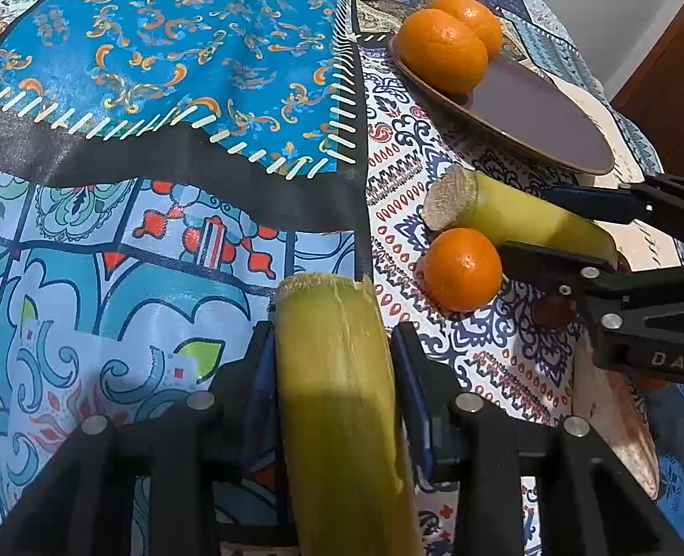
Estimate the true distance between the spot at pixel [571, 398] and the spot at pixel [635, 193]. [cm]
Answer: 11.0cm
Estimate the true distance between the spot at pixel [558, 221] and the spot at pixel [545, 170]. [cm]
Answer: 8.5cm
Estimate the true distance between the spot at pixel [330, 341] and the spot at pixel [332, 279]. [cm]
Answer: 2.1cm
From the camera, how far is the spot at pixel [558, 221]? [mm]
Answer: 154mm
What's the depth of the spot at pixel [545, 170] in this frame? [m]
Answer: 0.216m
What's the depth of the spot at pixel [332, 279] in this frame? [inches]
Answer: 4.3in
